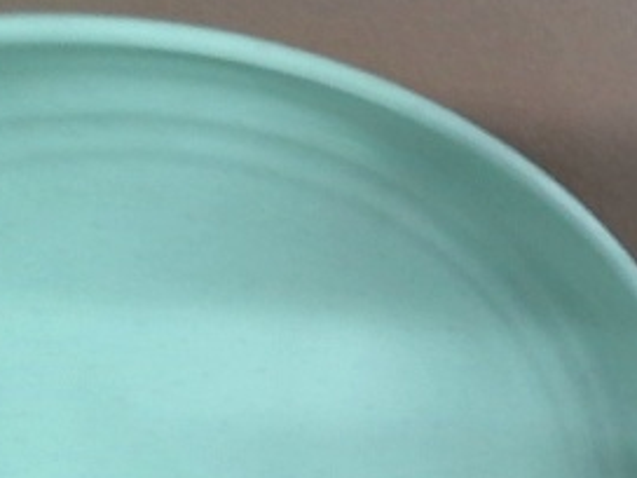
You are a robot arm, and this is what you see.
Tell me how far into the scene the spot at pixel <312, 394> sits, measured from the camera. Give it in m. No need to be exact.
roughly 0.15 metres

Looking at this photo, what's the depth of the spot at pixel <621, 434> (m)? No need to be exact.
roughly 0.15 metres

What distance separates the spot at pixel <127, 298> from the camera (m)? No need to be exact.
roughly 0.15 metres

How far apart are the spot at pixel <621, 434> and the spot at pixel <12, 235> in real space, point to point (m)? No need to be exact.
roughly 0.10 metres

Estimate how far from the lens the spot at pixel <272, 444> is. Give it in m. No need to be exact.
roughly 0.16 metres

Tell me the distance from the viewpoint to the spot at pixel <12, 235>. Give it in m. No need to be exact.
roughly 0.14 metres

